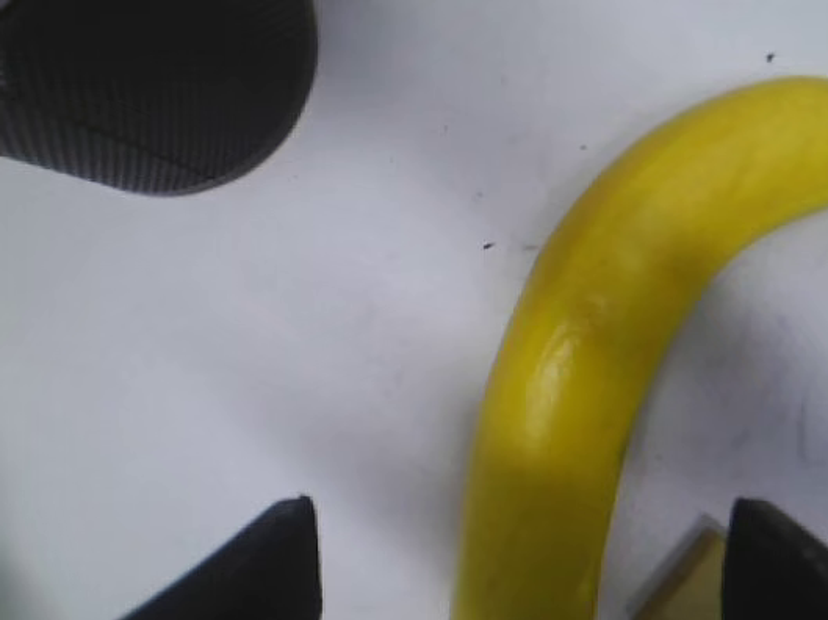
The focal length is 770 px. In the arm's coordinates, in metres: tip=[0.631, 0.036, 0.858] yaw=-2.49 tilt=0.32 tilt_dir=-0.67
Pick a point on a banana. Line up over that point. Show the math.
Banana: at (603, 378)
Going straight down, the gripper lands at: (533, 495)
Error right in the picture ≈ 0.015 m
Error up in the picture ≈ 0.026 m
Picture right, in the arm's axes = (cos(yaw), sin(yaw)) = (cos(-2.49), sin(-2.49)) = (-0.795, -0.606)
Picture up, in the arm's axes = (-sin(yaw), cos(yaw)) = (0.606, -0.795)
Move = error right × picture right + error up × picture up = 0.015 × (-0.795, -0.606) + 0.026 × (0.606, -0.795) = (0.004, -0.030) m
New position = tip + move = (0.631, 0.036) + (0.004, -0.030) = (0.635, 0.006) m
Length of the move = √(0.004² + (-0.030)²) = 0.030 m
Lined up already (within 0.02 m)? 0.030 ≥ 0.02, so no
